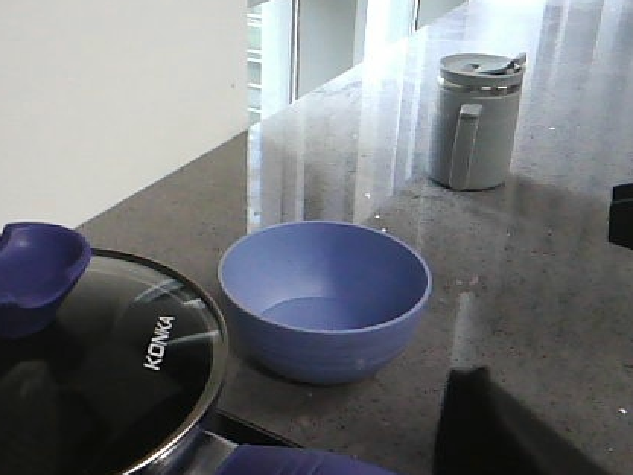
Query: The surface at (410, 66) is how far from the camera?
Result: approximately 1176 mm
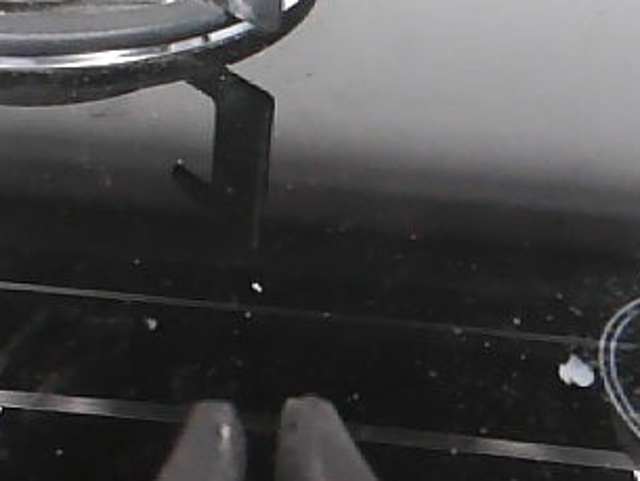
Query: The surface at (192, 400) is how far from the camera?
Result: approximately 174 mm
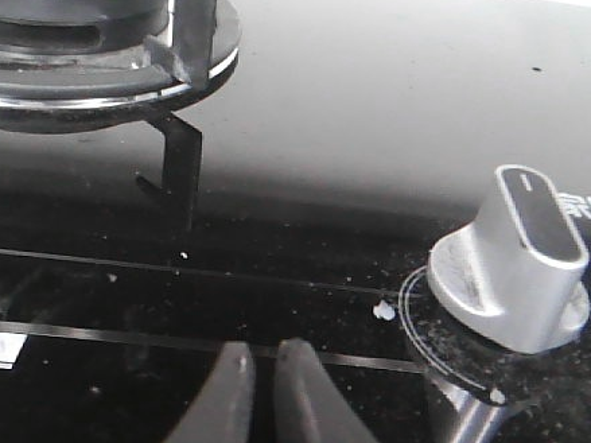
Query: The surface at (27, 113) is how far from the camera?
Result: approximately 241 mm
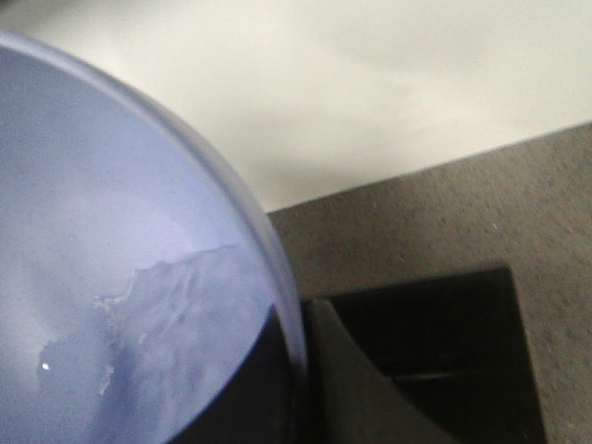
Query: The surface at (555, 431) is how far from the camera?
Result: approximately 296 mm
